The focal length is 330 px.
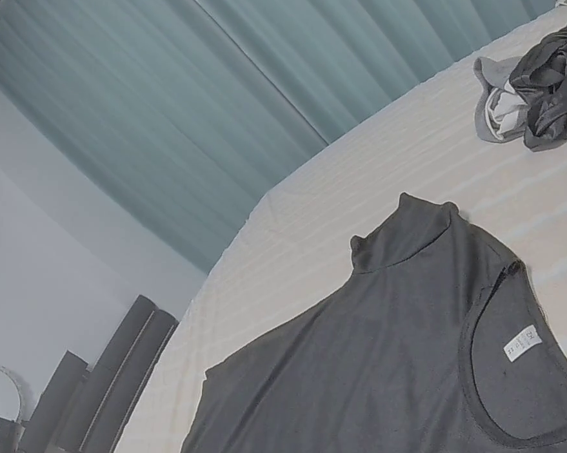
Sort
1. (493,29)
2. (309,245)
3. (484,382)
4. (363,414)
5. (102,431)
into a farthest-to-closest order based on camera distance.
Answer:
(102,431) > (493,29) > (309,245) > (363,414) > (484,382)

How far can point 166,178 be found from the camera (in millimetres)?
2488

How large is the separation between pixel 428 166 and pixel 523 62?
252 millimetres

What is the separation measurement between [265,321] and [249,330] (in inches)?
2.11

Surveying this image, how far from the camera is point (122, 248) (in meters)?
2.67

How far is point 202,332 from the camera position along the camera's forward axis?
0.94 meters

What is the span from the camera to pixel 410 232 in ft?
1.46

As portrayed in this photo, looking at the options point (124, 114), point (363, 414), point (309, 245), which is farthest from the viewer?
point (124, 114)

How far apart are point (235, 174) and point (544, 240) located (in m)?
2.11

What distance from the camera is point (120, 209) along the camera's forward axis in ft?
9.19

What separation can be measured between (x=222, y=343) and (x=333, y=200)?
44.1 centimetres

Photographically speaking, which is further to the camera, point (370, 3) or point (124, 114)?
point (124, 114)

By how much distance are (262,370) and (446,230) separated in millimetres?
347

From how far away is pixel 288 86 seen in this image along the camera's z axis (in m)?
1.79

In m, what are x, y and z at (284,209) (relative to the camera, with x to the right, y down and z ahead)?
(0.004, -0.060, 1.237)

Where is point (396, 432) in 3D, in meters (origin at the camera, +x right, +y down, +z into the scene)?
(0.089, 0.176, 0.240)

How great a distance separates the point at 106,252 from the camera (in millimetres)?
2579

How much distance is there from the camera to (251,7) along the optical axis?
160.8cm

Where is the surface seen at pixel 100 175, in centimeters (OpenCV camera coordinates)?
(-142.8, -42.4, 262.9)

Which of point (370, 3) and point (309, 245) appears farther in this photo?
point (370, 3)

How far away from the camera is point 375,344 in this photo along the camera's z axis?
34.5 centimetres

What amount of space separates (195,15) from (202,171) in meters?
0.96

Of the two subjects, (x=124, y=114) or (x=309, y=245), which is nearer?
(x=309, y=245)
